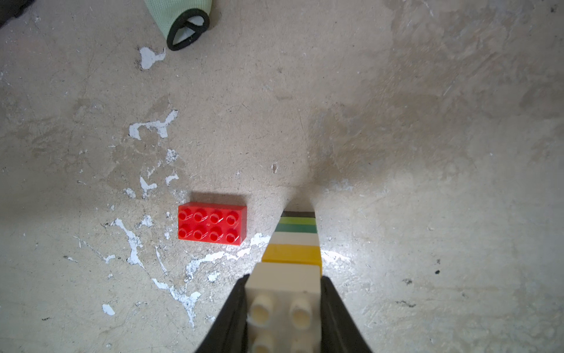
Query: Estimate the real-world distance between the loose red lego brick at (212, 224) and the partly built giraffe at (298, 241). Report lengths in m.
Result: Straight line: 0.094m.
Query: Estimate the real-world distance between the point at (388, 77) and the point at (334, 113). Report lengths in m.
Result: Straight line: 0.055m.
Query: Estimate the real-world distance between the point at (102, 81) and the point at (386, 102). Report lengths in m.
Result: Straight line: 0.294m.
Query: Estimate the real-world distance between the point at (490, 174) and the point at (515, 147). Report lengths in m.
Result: Straight line: 0.028m.
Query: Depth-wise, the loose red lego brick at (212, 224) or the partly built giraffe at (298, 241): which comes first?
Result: Going with the partly built giraffe.
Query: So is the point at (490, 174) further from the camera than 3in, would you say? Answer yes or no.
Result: yes
